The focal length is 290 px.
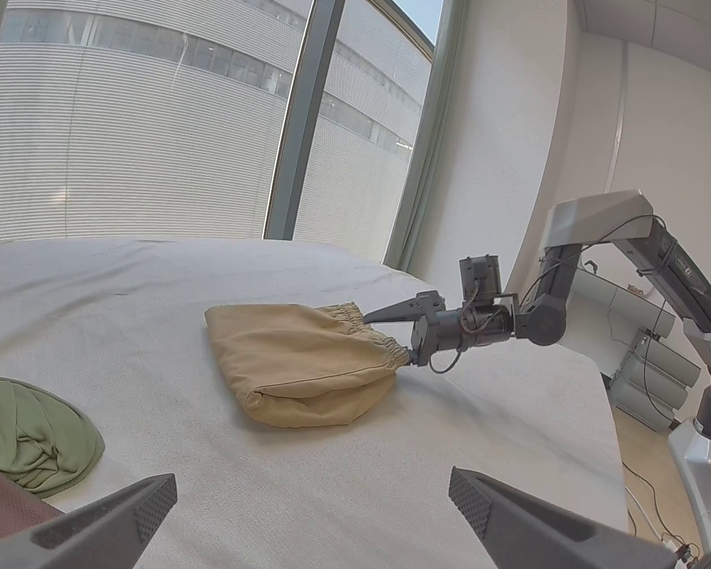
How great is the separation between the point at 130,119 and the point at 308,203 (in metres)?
0.973

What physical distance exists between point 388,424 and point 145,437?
0.272 m

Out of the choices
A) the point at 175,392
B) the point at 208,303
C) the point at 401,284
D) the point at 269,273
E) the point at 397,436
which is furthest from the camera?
the point at 401,284

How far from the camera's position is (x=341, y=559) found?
0.160 m

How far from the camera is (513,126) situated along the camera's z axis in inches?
71.06

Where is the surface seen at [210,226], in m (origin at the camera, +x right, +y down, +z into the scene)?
(-0.682, -0.297, 1.298)

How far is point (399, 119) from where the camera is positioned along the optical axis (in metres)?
1.922

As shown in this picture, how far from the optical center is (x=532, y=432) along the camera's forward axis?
0.397m

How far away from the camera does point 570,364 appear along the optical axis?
0.803 m

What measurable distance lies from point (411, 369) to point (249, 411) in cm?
31.1

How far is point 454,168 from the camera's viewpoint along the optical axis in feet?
6.720

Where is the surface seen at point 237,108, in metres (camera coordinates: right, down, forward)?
(-0.512, -0.836, 1.202)

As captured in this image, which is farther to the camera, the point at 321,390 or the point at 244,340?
the point at 244,340

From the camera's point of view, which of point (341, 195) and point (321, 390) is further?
point (341, 195)

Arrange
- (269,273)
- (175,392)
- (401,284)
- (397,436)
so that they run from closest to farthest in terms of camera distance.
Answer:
1. (175,392)
2. (397,436)
3. (269,273)
4. (401,284)

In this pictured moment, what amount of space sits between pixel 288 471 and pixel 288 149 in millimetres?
1511

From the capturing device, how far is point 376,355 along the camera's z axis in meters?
0.387

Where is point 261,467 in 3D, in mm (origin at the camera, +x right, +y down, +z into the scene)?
(-81, 163, 220)

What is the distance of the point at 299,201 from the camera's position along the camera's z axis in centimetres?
152.3

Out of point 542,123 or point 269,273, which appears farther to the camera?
point 542,123

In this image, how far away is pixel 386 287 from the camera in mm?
1041

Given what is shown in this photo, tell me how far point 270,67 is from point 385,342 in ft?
4.888

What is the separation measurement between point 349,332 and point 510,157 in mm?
1995
